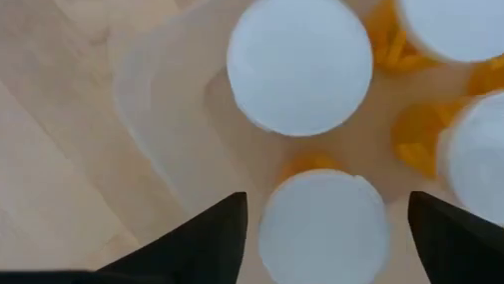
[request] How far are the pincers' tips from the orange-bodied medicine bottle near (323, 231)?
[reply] My estimate: 0.9 cm.
